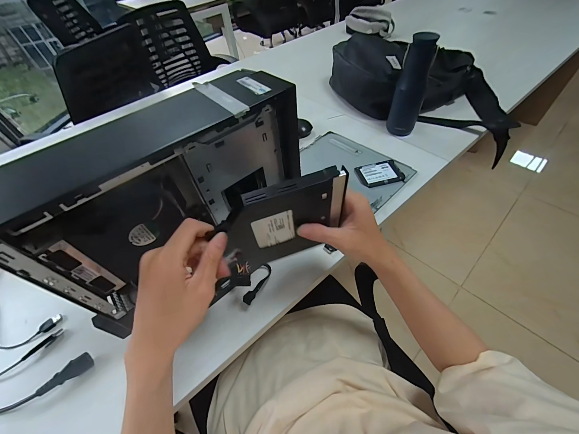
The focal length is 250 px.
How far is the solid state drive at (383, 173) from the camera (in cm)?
58.0
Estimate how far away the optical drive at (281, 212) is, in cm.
28.7
